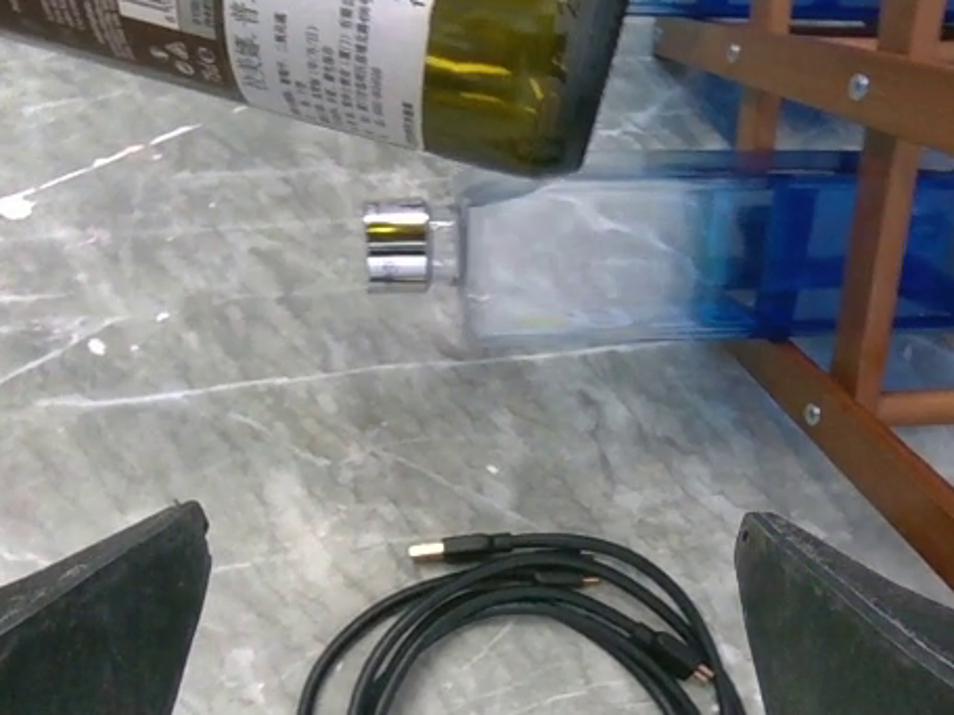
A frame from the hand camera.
Depth-wise, along the approach, the wine bottle at (421, 36) lies in front of the fingers by 0.10 m.
Measured against the claw, the wine bottle at (421, 36) lies left.
Relative to the gripper, the barcode label at (155, 11) is on the left.
